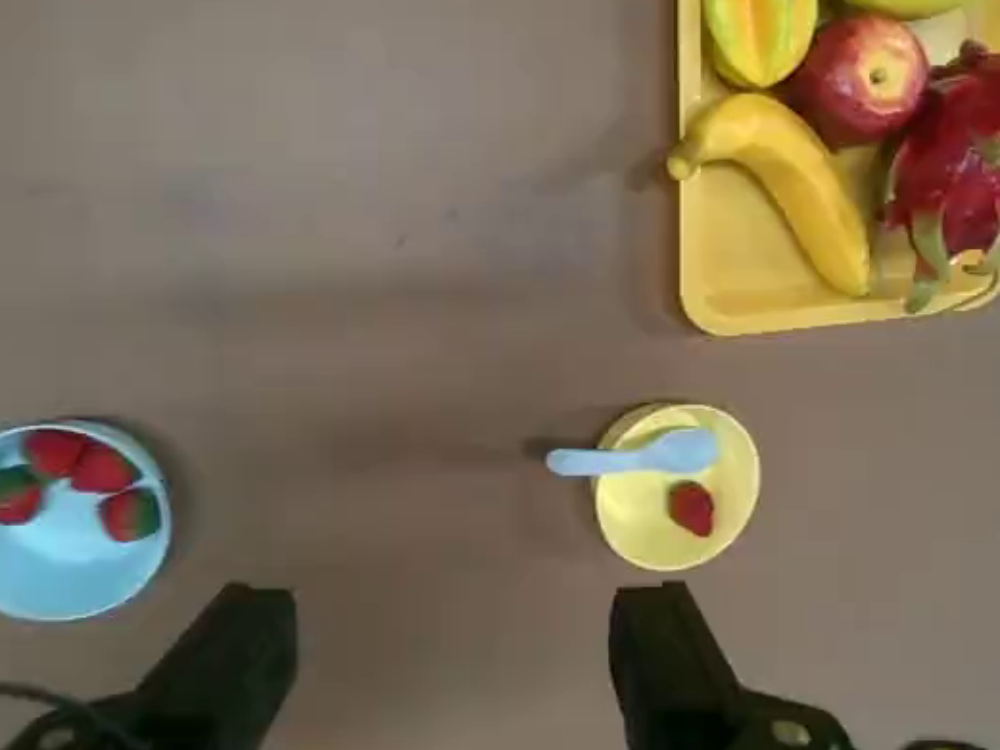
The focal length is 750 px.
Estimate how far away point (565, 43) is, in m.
0.464
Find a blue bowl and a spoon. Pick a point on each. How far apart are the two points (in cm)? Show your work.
Blue bowl: at (52, 562), depth ≈ 45.0 cm
Spoon: at (632, 459), depth ≈ 48.9 cm
Difference in the image plane ≈ 36.5 cm
Depth difference = 48.9 - 45.0 = 3.9 cm
Total distance = sqrt(difference in the image plane^2 + depth difference^2) = sqrt(36.5^2 + 3.9^2) = 36.7 cm
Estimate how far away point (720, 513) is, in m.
0.527
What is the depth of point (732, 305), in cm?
51.5
